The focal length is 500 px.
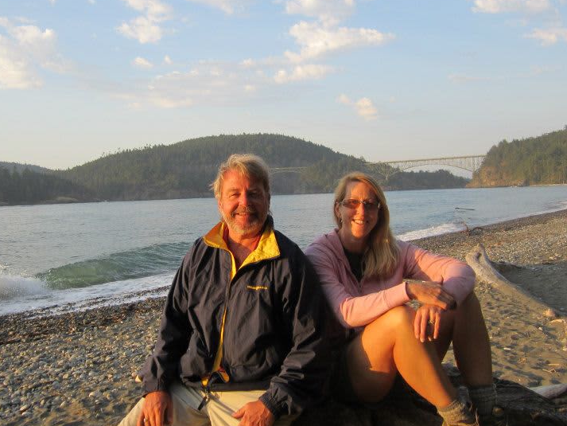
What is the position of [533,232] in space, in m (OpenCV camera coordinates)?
(12.15, 0.92, 25.35)

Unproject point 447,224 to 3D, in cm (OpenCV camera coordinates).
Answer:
(1169, 79, 3689)

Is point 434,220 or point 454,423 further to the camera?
point 434,220

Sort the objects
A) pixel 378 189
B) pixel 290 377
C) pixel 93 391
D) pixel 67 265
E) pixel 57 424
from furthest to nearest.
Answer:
pixel 67 265 → pixel 93 391 → pixel 57 424 → pixel 378 189 → pixel 290 377

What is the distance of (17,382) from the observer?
6.55 metres

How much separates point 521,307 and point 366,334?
261 inches

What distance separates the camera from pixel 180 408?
282 centimetres

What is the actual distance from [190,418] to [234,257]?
0.93 metres

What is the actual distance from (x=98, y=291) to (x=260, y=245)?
1407cm

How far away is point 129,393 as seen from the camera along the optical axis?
5.82 m

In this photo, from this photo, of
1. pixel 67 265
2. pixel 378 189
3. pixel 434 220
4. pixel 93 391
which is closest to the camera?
pixel 378 189

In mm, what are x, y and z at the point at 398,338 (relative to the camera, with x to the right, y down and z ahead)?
(585, 638, 2630)

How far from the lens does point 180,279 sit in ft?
9.87

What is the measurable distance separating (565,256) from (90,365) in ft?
41.5

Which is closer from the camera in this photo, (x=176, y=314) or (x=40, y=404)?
(x=176, y=314)

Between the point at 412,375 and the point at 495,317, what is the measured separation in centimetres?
595

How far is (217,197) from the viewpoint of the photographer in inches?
119

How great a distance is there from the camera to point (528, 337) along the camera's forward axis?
6814 millimetres

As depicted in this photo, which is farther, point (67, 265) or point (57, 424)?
point (67, 265)

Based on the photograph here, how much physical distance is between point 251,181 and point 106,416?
11.5 feet

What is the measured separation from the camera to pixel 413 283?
2.77 meters

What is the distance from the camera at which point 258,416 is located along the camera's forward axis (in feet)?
8.44

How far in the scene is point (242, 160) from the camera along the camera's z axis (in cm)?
309
